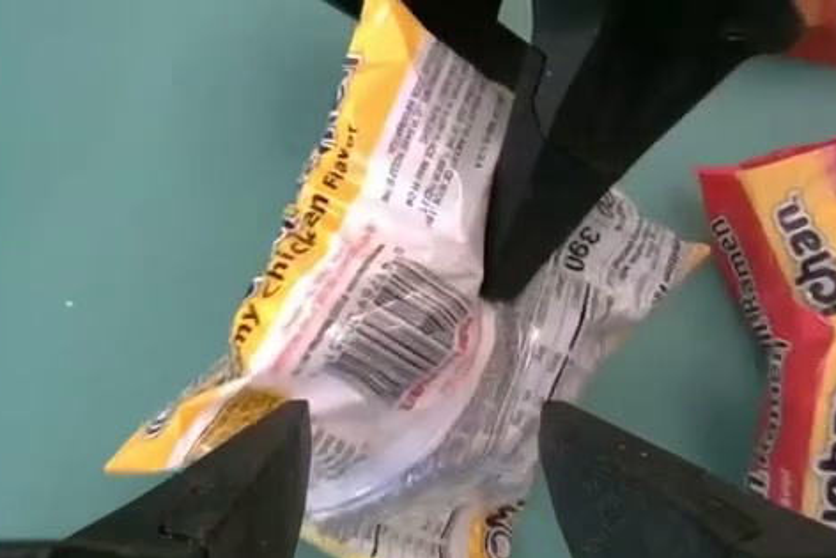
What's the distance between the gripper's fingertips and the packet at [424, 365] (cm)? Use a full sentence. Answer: Measured from the fingertips, the packet at [424, 365] is 2.5 cm away.
